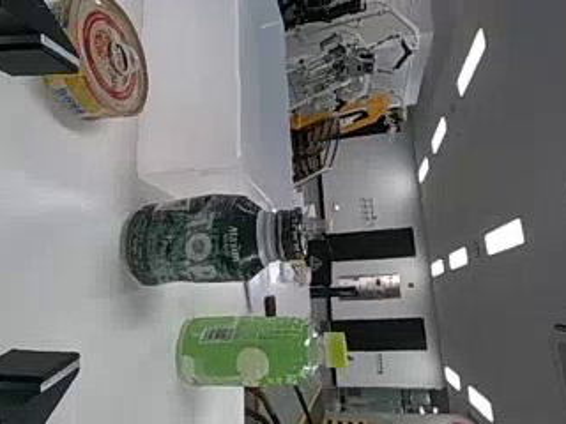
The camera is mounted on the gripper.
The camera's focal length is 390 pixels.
the dark bottle span across: 6.4 cm.
length (the dark bottle): 13.4 cm.
measured distance the dark bottle at (207, 239) to the round can at (103, 92): 11.5 cm.
